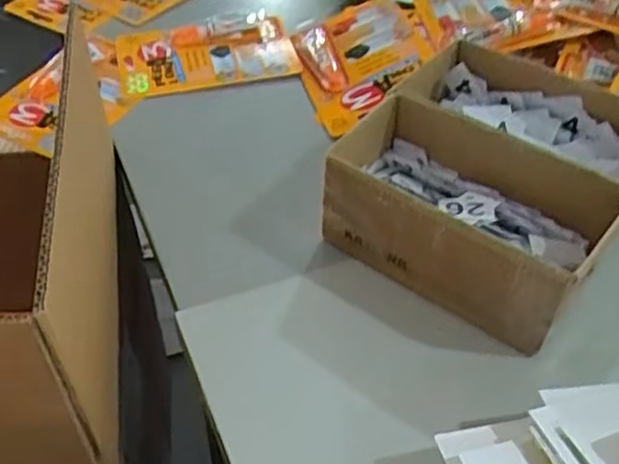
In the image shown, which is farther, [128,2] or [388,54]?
[128,2]

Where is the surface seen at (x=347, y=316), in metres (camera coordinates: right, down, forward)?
(0.023, 0.053, 0.461)

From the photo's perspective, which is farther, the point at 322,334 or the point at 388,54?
the point at 388,54

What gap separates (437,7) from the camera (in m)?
0.65

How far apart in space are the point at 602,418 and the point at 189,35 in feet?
1.46

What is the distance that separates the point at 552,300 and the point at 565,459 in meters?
0.09

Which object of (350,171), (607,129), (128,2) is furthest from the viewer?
(128,2)

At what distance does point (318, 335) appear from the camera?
18.11 inches

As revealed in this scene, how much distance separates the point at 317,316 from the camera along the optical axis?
461 millimetres

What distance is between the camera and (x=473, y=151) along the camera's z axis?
487mm

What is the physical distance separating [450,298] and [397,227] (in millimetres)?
54

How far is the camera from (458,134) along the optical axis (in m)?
0.48

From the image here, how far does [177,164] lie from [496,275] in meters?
0.32

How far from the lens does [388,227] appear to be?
17.72 inches

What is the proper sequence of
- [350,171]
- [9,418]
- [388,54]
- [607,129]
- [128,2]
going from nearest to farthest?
[9,418], [350,171], [607,129], [388,54], [128,2]

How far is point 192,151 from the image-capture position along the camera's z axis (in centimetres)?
63.6

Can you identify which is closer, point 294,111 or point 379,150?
point 379,150

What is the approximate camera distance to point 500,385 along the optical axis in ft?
1.44

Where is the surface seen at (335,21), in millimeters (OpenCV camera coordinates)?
(22, -178, 636)

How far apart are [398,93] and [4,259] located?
0.38 meters

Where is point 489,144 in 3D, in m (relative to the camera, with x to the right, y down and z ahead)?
(0.112, -0.055, 0.476)

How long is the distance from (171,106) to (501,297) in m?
0.32

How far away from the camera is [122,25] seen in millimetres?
671
